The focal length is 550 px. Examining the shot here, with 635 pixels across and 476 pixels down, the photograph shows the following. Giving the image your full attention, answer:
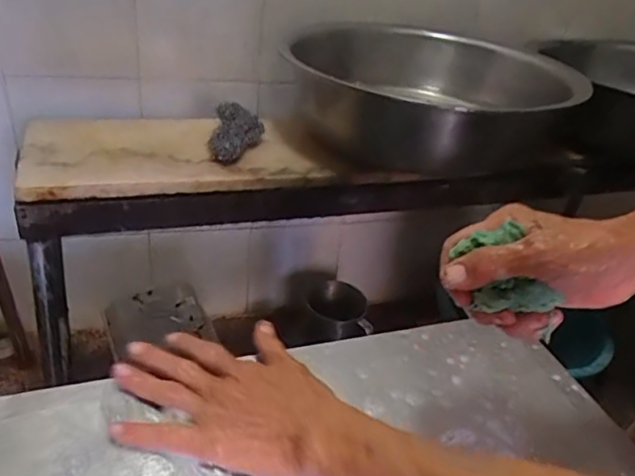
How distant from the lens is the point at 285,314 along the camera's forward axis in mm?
1185

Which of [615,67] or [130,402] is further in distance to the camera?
[615,67]

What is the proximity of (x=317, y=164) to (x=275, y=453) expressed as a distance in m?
0.421

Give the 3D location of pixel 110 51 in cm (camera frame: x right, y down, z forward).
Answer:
(-32.5, -29.3, 85.6)

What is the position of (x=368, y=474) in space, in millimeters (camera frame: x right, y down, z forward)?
(29, 132, 304)

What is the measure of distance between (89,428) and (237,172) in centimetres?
35.8

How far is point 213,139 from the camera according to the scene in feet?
2.270

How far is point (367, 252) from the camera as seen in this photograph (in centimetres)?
121.9

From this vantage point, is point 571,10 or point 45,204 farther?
point 571,10

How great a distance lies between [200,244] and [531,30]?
0.753 meters

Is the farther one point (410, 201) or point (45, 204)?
point (410, 201)

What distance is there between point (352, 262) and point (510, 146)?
553 mm

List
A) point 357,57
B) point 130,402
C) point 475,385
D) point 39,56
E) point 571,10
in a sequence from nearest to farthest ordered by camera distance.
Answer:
1. point 130,402
2. point 475,385
3. point 39,56
4. point 357,57
5. point 571,10

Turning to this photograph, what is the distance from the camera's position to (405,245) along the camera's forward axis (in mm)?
1275

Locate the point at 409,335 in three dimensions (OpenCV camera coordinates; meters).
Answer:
(0.083, 0.089, 0.497)

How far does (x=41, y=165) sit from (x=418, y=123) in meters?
0.464

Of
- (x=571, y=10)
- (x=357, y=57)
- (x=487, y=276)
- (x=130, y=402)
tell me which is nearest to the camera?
(x=487, y=276)

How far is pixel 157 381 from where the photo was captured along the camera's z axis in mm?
400

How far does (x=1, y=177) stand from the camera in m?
1.034

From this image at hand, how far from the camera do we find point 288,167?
2.272 ft

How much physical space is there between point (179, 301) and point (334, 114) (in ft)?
1.316

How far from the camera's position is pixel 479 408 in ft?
1.442

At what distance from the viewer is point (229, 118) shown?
28.36 inches
